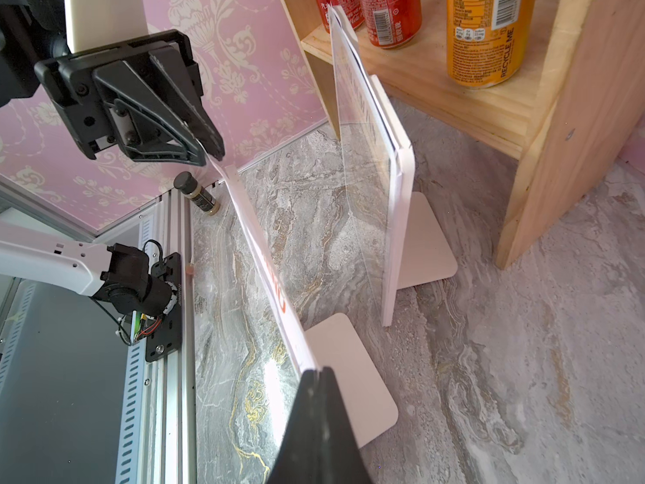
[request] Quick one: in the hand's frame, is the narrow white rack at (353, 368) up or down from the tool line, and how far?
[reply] down by 26.3 cm
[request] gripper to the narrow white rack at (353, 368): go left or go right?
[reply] right
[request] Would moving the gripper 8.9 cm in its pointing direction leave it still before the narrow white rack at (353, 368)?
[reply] yep
